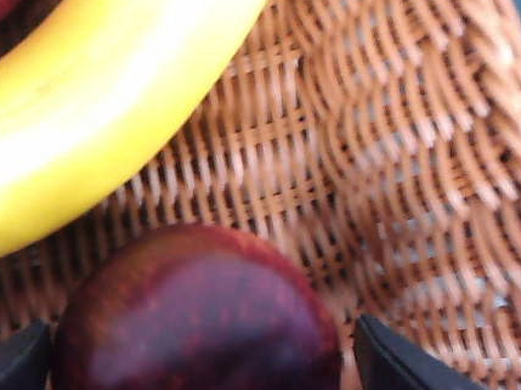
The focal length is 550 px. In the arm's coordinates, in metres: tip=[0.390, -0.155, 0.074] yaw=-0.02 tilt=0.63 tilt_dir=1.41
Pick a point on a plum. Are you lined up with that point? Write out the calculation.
Plum: at (196, 359)
Going straight down, the gripper lands at: (209, 333)
Error right in the picture ≈ -0.005 m
Error up in the picture ≈ -0.005 m
Picture right, in the arm's axes = (cos(yaw), sin(yaw)) = (cos(-0.02), sin(-0.02)) = (1.000, -0.020)
Picture up, in the arm's axes = (-sin(yaw), cos(yaw)) = (0.020, 1.000)
Move = error right × picture right + error up × picture up = -0.005 × (1.000, -0.020) + (-0.005) × (0.020, 1.000) = (-0.005, -0.005) m
New position = tip + move = (0.390, -0.155) + (-0.005, -0.005) = (0.385, -0.160) m
Length of the move = √((-0.005)² + (-0.005)²) = 0.007 m
Lined up (within 0.02 m)? 0.007 < 0.02, so yes
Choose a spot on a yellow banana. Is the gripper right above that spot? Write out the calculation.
Yellow banana: at (50, 116)
Going straight down, the gripper lands at: (209, 333)
Error right in the picture ≈ -0.036 m
Error up in the picture ≈ 0.047 m
Picture right, in the arm's axes = (cos(yaw), sin(yaw)) = (cos(-0.02), sin(-0.02)) = (1.000, -0.020)
Picture up, in the arm's axes = (-sin(yaw), cos(yaw)) = (0.020, 1.000)
Move = error right × picture right + error up × picture up = -0.036 × (1.000, -0.020) + 0.047 × (0.020, 1.000) = (-0.035, 0.048) m
New position = tip + move = (0.390, -0.155) + (-0.035, 0.048) = (0.355, -0.107) m
Length of the move = √((-0.035)² + 0.048²) = 0.059 m
Lined up (within 0.02 m)? 0.059 ≥ 0.02, so no
